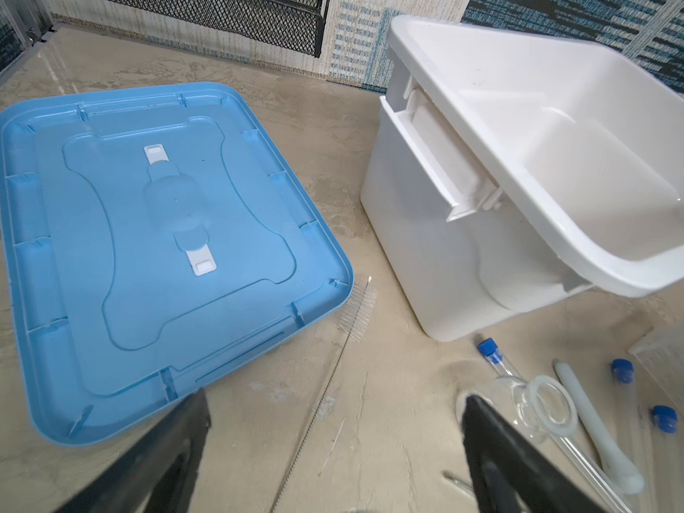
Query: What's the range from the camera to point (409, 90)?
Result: about 203 mm
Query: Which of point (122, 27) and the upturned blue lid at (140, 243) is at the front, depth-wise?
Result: the upturned blue lid at (140, 243)
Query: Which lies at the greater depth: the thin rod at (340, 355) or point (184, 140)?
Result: point (184, 140)
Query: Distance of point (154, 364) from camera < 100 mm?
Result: no
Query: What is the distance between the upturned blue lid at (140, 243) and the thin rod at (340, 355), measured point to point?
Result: about 200 mm
